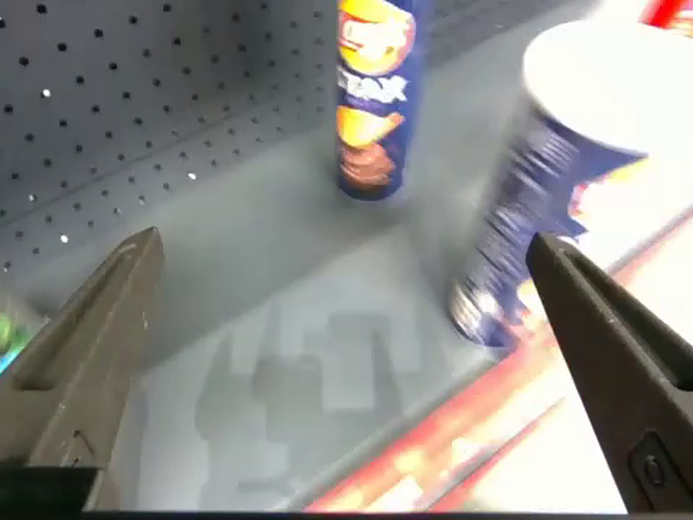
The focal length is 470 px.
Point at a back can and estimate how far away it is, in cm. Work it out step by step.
Pixel: (374, 100)
Edge pixels: (338, 98), (418, 101)
Apparent span = √((418 - 338)² + (101 - 98)²) = 80 px
Physical span ≈ 6.0 cm
Distance = focal length · physical span / apparent span = 470 · 6.0 / 80 = 35.2 cm
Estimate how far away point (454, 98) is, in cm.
51.0
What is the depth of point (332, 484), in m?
0.296
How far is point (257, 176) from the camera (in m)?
0.458
